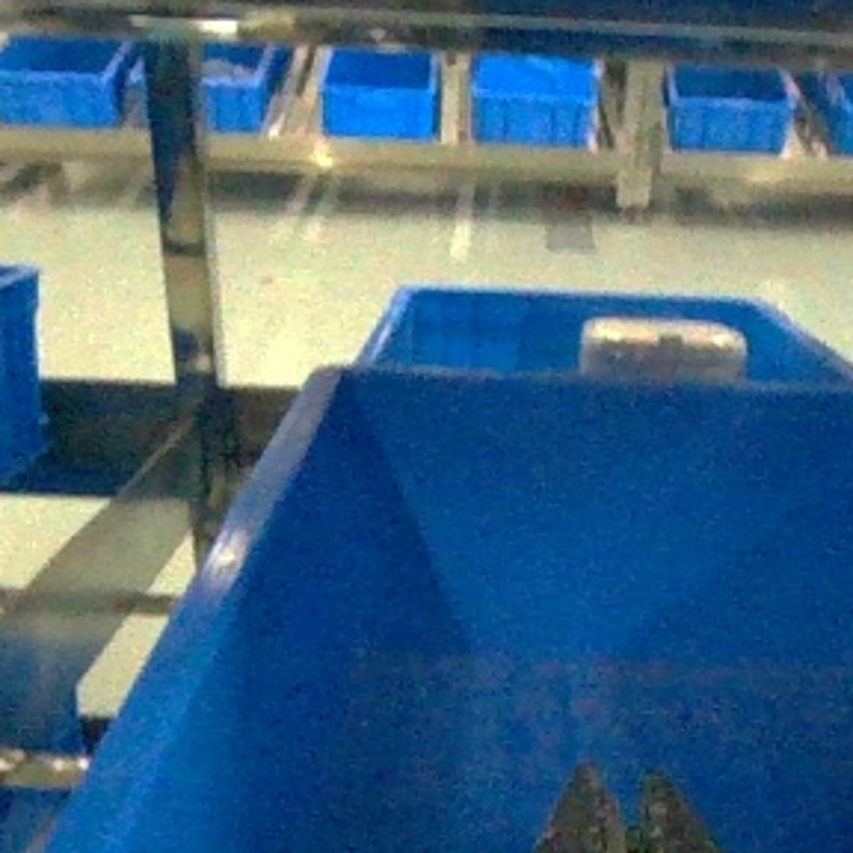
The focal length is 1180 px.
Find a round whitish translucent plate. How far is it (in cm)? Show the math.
Position in the image: (661, 348)
Edges: (581, 347), (747, 353)
Size in the image = √((747 − 581)² + (353 − 347)²) = 166 px
True size ≈ 13.2 cm
Depth = focal length × true size / size in the image = 1180 × 13.2 / 166 = 93.8 cm
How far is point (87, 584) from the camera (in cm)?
76.3
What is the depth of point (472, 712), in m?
0.639
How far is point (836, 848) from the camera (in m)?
0.551
